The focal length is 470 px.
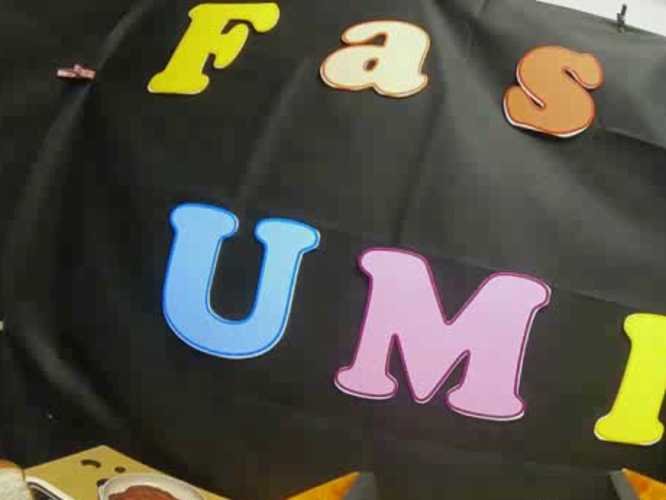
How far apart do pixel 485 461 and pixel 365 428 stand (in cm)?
23.2

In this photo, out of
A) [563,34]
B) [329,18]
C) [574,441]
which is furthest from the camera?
[329,18]

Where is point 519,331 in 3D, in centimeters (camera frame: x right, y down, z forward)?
(32.4, 16.6, 78.1)

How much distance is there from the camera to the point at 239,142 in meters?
0.988

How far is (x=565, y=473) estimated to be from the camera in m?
0.709

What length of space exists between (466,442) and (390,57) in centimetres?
90.7

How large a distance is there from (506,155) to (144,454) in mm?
1060

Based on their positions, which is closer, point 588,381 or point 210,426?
point 588,381

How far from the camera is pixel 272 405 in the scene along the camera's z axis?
86.7 centimetres

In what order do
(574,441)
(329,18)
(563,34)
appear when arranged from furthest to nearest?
(329,18) > (563,34) > (574,441)

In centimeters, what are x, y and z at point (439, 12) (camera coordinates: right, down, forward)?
(19.1, -63.1, 95.5)

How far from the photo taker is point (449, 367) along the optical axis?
800 mm

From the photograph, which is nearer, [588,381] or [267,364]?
[588,381]

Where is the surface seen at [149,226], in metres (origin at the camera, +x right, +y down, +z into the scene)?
(-0.414, -0.063, 1.002)

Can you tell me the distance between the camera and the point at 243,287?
92.0 centimetres

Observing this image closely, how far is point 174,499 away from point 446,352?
62.8 centimetres

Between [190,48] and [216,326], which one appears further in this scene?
[190,48]

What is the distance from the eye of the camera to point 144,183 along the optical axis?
1029 mm

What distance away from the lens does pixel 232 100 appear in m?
1.018

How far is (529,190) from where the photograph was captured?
82.6cm

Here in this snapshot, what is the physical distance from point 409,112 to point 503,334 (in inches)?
20.83

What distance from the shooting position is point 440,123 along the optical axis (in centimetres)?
89.2

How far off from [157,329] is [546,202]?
839 mm
